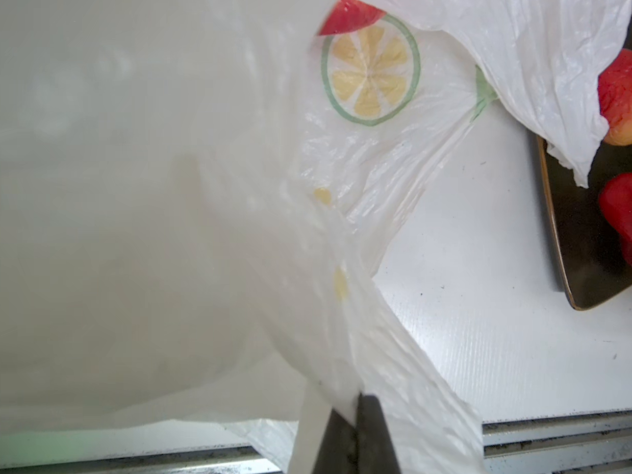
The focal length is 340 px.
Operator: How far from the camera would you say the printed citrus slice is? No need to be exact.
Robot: 8 in.
